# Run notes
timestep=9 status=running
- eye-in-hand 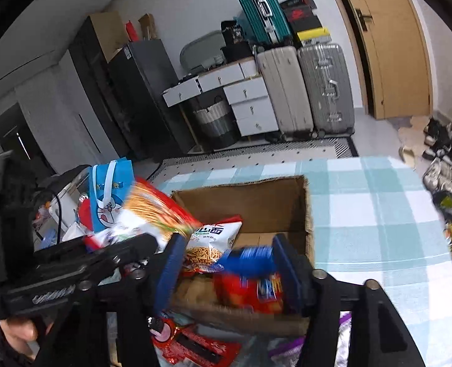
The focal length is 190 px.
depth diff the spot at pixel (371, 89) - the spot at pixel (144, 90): -0.5 m
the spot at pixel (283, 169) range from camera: 0.5 m
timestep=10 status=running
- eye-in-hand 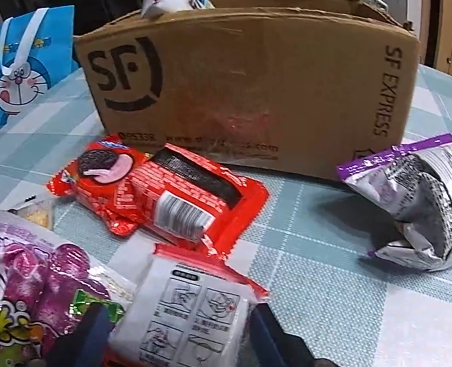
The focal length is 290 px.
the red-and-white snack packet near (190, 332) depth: 0.1 m
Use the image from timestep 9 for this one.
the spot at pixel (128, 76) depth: 1.8 m
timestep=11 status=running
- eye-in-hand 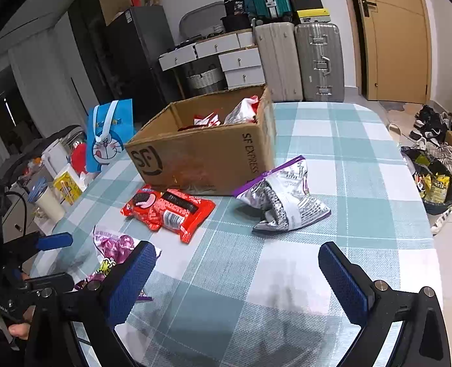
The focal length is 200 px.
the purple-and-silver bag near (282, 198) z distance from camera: 0.2 m
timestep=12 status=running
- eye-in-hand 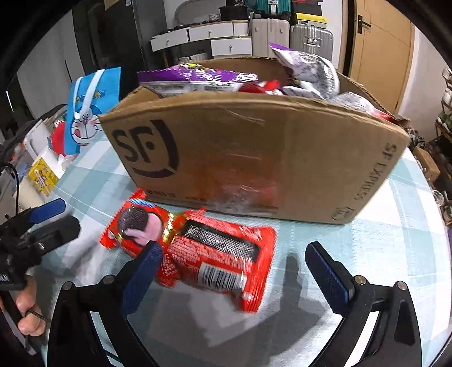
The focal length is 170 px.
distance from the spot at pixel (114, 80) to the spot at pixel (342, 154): 0.6 m
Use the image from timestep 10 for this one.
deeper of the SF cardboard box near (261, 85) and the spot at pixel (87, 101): The spot at pixel (87, 101)
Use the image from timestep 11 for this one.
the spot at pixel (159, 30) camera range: 1.7 m
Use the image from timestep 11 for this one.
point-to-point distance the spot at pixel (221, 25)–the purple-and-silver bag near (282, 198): 2.1 m
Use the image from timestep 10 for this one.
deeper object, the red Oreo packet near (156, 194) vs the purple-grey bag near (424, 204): The red Oreo packet
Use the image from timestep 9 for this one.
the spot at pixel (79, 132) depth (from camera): 2.6 m
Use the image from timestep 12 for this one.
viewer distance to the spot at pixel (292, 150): 0.1 m
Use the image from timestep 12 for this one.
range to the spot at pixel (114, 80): 0.3 m
